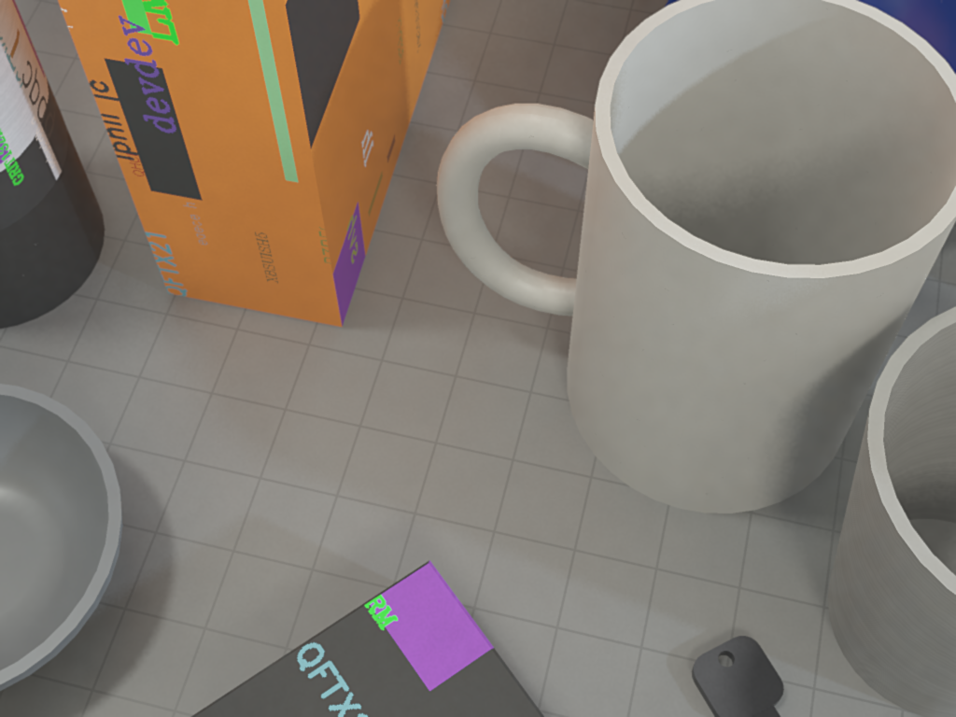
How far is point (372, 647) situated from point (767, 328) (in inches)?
4.42

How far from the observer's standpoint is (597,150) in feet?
0.874

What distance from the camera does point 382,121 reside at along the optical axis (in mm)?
369

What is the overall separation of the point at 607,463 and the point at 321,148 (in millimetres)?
110

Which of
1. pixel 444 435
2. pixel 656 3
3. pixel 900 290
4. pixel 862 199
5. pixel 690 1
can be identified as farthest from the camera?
pixel 656 3

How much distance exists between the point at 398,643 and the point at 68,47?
237mm

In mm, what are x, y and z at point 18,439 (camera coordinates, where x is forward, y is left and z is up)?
(338, 118, -21)

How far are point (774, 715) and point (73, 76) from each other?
11.18 inches

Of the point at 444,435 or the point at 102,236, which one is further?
the point at 102,236

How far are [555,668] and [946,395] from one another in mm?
111

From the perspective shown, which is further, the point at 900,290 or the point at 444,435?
the point at 444,435

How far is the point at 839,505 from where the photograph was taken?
34.1 centimetres

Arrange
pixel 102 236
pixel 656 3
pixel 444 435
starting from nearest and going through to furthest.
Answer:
1. pixel 444 435
2. pixel 102 236
3. pixel 656 3

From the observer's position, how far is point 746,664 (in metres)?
0.316

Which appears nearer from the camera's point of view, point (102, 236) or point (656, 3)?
point (102, 236)

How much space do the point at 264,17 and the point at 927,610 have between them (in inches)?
6.92

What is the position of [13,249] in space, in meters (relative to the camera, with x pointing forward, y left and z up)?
(0.346, 0.122, 0.028)

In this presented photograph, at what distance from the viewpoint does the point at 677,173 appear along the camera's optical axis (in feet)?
1.096

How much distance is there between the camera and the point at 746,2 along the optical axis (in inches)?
11.27

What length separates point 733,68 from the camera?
304mm

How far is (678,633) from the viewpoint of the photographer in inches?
12.76

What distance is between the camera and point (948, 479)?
320 millimetres

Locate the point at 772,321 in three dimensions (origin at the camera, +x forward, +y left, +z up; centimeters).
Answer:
(26.0, -5.8, 0.7)
